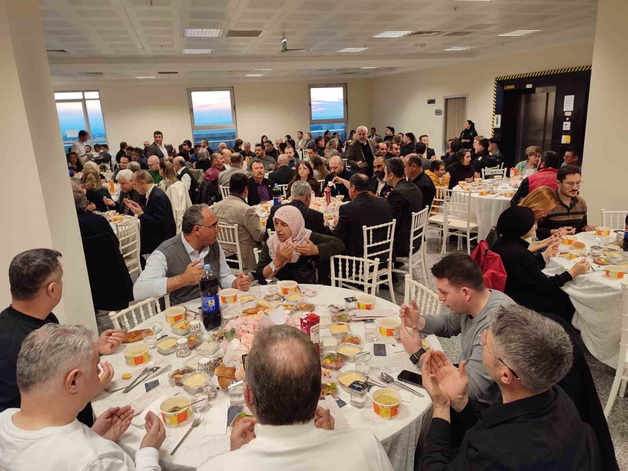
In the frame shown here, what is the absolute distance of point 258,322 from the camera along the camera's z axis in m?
2.04

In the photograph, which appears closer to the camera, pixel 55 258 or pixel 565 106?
pixel 55 258

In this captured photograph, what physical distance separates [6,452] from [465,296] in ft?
6.20

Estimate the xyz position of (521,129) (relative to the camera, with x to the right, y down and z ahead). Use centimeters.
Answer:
(566, -290, 1131)

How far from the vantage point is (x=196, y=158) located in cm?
1172

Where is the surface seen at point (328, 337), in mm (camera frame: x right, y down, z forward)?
(78, 543, 2197)

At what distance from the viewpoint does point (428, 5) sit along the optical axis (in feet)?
20.1

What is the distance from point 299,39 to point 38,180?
6.68 m

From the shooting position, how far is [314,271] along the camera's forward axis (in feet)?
11.9

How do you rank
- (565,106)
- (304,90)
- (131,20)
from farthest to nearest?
1. (304,90)
2. (565,106)
3. (131,20)

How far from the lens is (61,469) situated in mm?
1244

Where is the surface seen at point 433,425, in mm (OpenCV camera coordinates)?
(451, 720, 1566)

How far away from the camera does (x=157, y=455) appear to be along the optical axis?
4.70ft

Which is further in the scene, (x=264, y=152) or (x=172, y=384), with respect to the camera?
(x=264, y=152)

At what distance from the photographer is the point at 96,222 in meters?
4.00

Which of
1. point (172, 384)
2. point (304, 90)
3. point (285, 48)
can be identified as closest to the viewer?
point (172, 384)

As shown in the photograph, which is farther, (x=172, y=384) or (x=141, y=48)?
(x=141, y=48)

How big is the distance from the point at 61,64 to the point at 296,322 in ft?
32.8

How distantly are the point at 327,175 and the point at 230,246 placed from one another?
112 inches

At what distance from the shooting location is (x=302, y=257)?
355cm

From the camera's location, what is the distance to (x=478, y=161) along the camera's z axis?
8.66 m

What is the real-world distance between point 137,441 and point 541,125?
11.9 meters

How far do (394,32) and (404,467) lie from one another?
818 centimetres
